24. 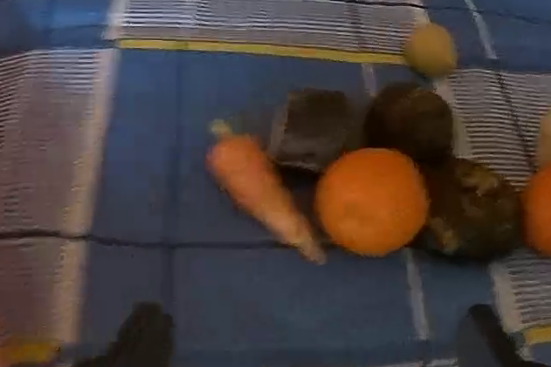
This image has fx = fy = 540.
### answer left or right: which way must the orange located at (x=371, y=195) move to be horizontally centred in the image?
left

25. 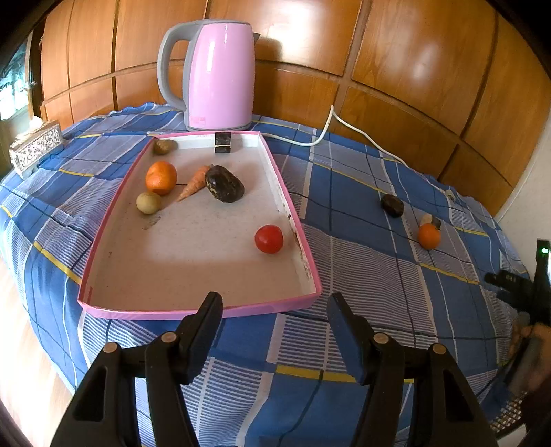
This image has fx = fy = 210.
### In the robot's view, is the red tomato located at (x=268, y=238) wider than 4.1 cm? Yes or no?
no

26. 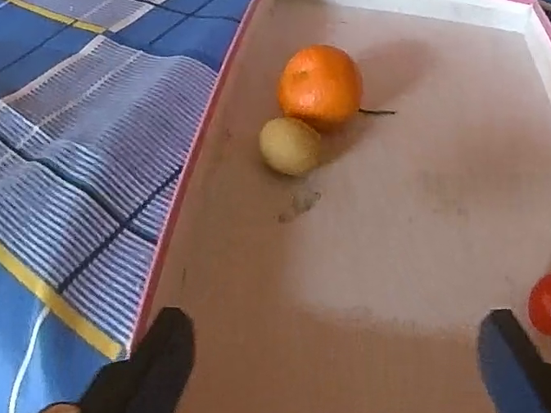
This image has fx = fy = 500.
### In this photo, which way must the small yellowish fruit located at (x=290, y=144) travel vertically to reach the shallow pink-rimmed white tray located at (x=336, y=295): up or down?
down

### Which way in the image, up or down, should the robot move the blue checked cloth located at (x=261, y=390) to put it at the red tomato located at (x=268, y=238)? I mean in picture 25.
up

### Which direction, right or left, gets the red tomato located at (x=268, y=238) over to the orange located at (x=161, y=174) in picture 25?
left

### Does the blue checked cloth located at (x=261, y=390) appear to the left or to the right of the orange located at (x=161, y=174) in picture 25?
right

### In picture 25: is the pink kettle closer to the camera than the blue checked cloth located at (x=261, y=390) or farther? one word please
farther

